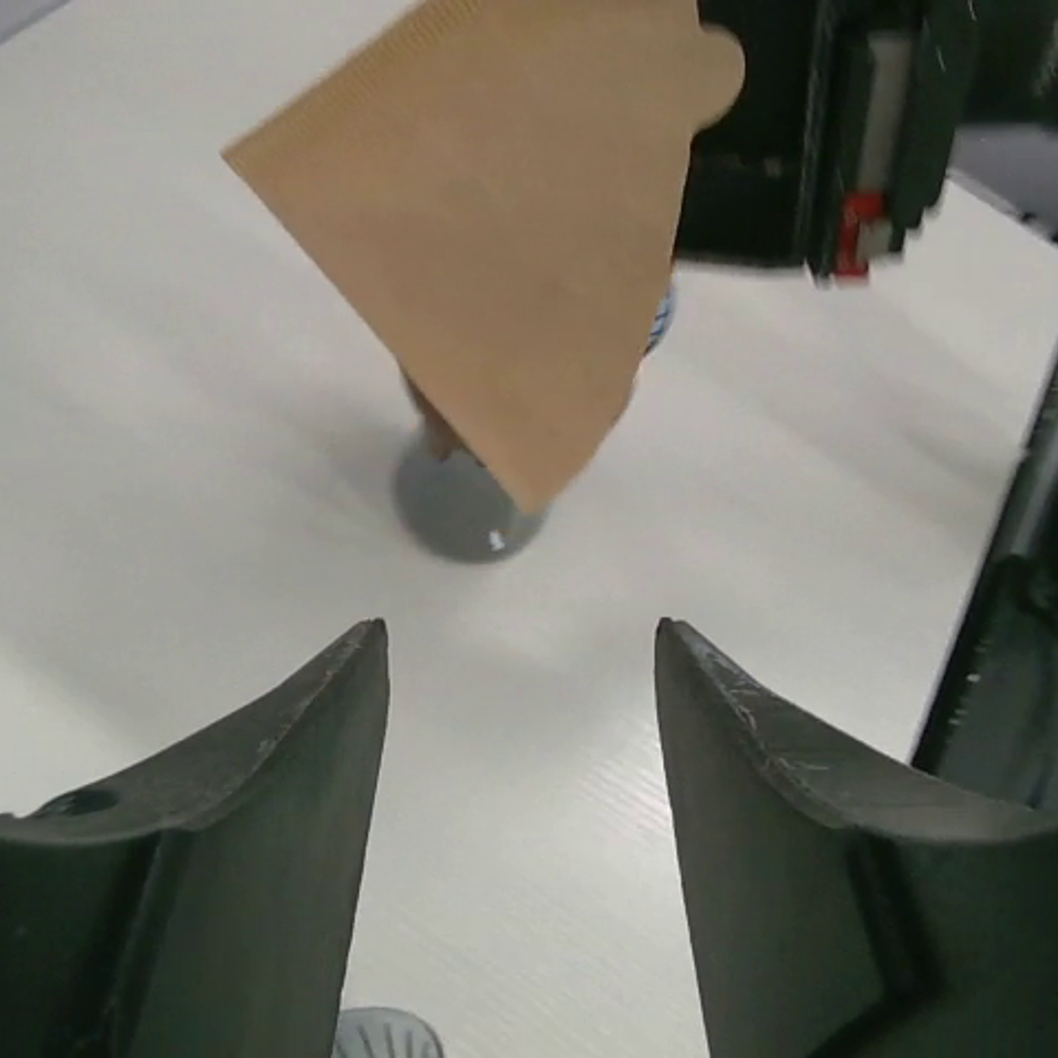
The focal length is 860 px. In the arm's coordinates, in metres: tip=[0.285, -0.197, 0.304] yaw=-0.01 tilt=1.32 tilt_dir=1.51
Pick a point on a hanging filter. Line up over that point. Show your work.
Hanging filter: pixel (503, 221)
Spot straight below the gripper: (407, 825)
Error right in the picture ≈ -0.003 m
Error up in the picture ≈ 0.100 m
Picture right, in the arm's axes = (cos(yaw), sin(yaw)) = (cos(-0.01), sin(-0.01)) = (1.000, -0.010)
Picture up, in the arm's axes = (-sin(yaw), cos(yaw)) = (0.010, 1.000)
Move = error right × picture right + error up × picture up = -0.003 × (1.000, -0.010) + 0.100 × (0.010, 1.000) = (-0.002, 0.100) m
New position = tip + move = (0.285, -0.197) + (-0.002, 0.100) = (0.283, -0.097) m
Distance to move = √((-0.002)² + 0.100²) = 0.100 m
Lined up to begin with (within 0.02 m)? 0.100 ≥ 0.02, so no
